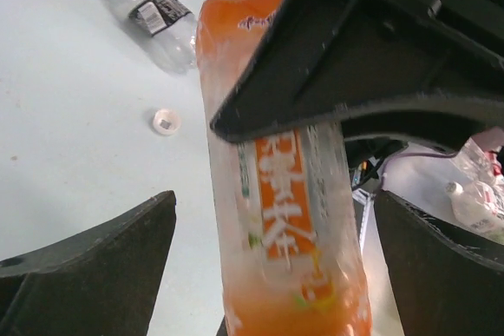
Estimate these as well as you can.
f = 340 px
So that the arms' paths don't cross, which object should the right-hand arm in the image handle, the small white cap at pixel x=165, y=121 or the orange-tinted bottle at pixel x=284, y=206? The orange-tinted bottle
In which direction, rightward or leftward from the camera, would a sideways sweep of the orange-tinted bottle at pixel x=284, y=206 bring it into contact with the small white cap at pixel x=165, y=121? Leftward
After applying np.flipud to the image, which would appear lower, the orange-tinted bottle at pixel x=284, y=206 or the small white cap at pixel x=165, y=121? The small white cap
